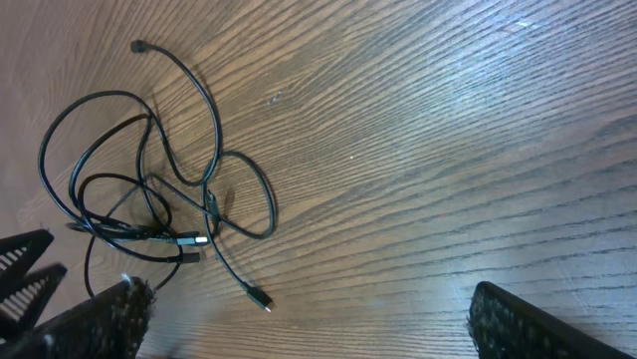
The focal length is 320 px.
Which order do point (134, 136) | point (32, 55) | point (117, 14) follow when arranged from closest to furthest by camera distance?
point (117, 14)
point (134, 136)
point (32, 55)

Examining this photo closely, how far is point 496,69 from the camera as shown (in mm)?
174

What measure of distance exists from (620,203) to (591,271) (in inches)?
1.57

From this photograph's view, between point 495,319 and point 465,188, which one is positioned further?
point 465,188

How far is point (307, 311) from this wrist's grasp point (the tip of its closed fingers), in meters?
0.228

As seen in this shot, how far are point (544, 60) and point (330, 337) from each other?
10.41 inches

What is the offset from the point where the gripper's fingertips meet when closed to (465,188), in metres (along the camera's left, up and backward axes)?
(-0.093, 0.028, -0.104)

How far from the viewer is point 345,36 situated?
0.217m

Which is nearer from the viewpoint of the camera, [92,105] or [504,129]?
[504,129]

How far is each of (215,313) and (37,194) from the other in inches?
22.08

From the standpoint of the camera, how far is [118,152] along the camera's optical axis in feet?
1.419

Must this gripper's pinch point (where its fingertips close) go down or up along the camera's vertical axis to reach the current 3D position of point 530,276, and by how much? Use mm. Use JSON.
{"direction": "down", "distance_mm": 24}

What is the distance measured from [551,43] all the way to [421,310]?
186 millimetres

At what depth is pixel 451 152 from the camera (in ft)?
0.649

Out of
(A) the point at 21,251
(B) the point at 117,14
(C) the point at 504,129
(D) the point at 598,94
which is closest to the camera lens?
(D) the point at 598,94

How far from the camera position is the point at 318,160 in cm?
25.4

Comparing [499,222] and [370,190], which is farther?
[370,190]

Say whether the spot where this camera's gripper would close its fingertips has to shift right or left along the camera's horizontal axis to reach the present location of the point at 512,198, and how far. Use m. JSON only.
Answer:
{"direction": "right", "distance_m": 0.114}

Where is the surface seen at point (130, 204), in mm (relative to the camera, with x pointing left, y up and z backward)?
(258, -38, -449)

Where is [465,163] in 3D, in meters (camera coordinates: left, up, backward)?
(-0.091, 0.009, -0.195)

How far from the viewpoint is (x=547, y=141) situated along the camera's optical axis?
0.556 ft

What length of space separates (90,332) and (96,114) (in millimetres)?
470

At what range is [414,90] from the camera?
0.201m

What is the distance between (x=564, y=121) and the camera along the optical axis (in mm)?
164

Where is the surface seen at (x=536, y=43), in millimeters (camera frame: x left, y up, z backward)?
(-112, 68, -162)

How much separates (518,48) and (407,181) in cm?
9.7

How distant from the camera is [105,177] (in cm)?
47.3
